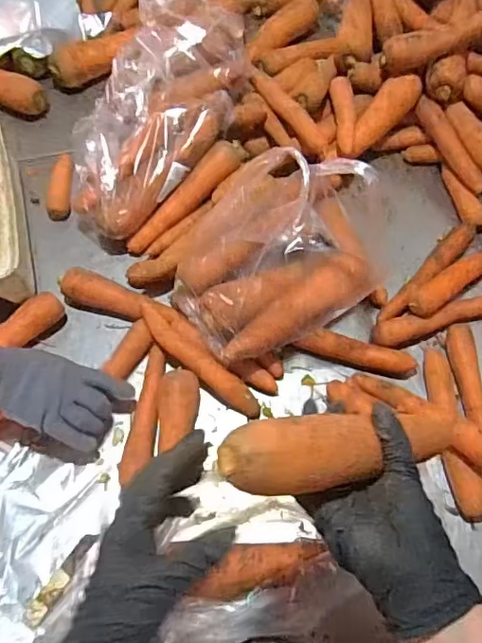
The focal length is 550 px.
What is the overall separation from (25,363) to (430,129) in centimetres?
66.0

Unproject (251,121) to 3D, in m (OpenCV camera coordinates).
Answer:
(0.015, -0.293, 0.794)

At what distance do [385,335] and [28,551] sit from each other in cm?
47.9

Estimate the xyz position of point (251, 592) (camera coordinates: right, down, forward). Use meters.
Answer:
(0.011, 0.264, 0.548)

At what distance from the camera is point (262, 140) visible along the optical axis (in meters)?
0.808

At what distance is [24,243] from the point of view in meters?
0.751

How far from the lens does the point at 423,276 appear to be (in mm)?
738

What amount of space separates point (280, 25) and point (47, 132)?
17.06 inches

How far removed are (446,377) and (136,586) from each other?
0.462m

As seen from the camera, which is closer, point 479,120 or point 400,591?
point 400,591

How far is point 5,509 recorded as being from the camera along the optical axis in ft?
2.052

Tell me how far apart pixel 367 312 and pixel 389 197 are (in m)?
0.208

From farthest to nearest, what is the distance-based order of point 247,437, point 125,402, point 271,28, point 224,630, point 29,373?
1. point 271,28
2. point 125,402
3. point 29,373
4. point 224,630
5. point 247,437

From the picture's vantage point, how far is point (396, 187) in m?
0.842

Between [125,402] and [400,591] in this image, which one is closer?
[400,591]

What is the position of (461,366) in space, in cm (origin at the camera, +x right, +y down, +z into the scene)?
(27.7, 5.5, 68.0)

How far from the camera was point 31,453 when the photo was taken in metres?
0.652

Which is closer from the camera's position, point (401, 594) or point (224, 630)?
point (401, 594)

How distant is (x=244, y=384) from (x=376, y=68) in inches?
20.86

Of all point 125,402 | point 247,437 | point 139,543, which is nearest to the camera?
point 247,437

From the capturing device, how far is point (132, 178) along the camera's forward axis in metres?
0.731

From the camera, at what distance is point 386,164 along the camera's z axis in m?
0.855

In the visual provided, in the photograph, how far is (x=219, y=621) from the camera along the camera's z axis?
523 mm
